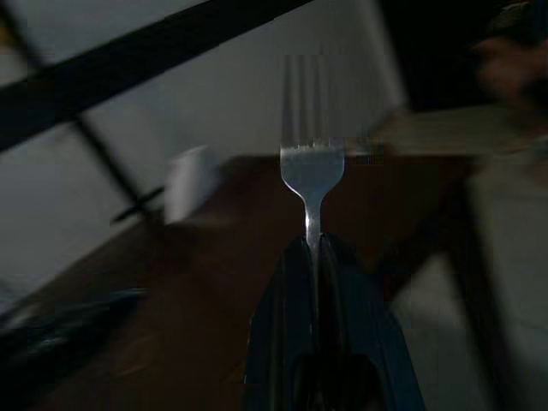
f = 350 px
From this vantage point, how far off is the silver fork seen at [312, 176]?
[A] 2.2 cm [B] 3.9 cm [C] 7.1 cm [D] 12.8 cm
D
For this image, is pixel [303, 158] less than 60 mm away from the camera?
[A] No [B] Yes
A
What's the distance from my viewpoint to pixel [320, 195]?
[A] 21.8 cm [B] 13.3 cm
B
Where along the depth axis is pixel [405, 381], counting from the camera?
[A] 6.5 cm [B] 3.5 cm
A
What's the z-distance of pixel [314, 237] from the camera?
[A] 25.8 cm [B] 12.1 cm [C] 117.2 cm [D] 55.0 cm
B
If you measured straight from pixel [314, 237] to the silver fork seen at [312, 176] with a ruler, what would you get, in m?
0.023 m
